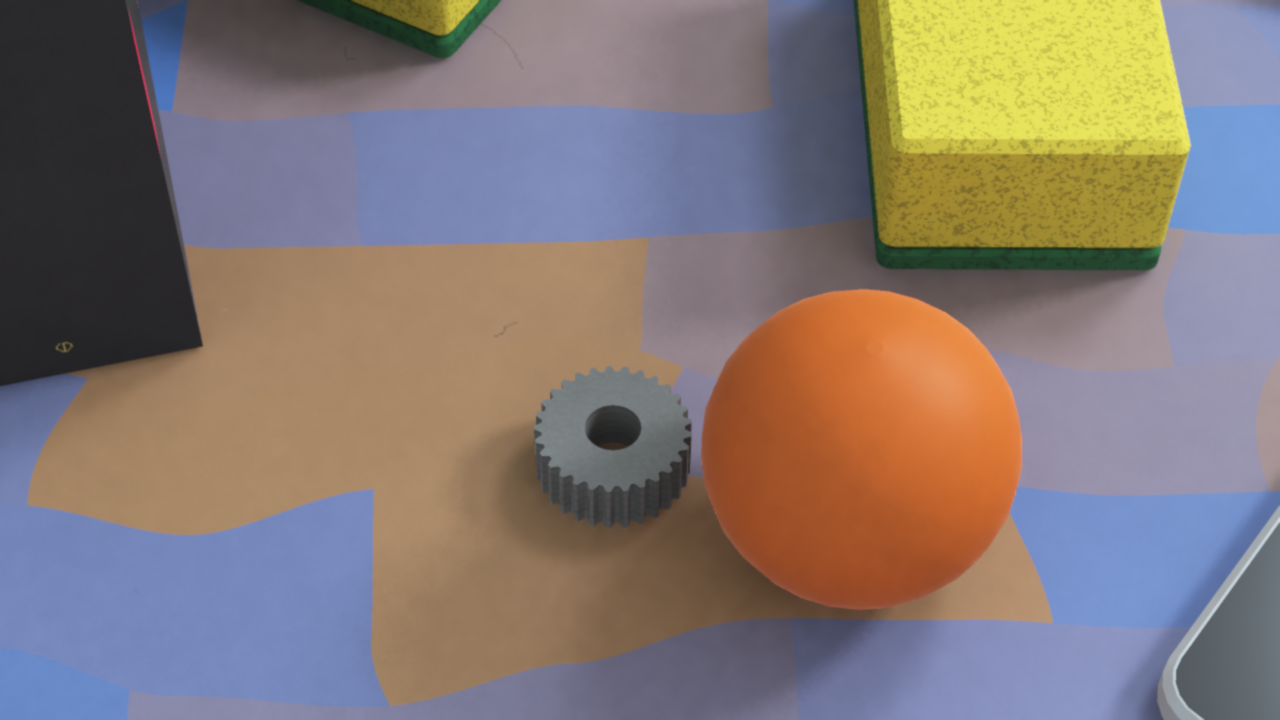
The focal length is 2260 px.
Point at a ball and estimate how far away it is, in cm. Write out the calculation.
Pixel: (861, 449)
Edge pixels: (701, 449), (1021, 449)
Span in the image = 1021 - 701 = 320 px
True span ≈ 5.5 cm
Depth = focal length × true span / span in the image = 2260 × 5.5 / 320 = 38.8 cm
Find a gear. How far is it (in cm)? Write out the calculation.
Pixel: (613, 473)
Edge pixels: (613, 368), (613, 525)
Span in the image = 525 - 368 = 157 px
True span ≈ 3.1 cm
Depth = focal length × true span / span in the image = 2260 × 3.1 / 157 = 44.6 cm
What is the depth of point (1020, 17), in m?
0.46
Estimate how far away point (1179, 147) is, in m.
0.44
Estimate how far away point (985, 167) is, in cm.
44.2
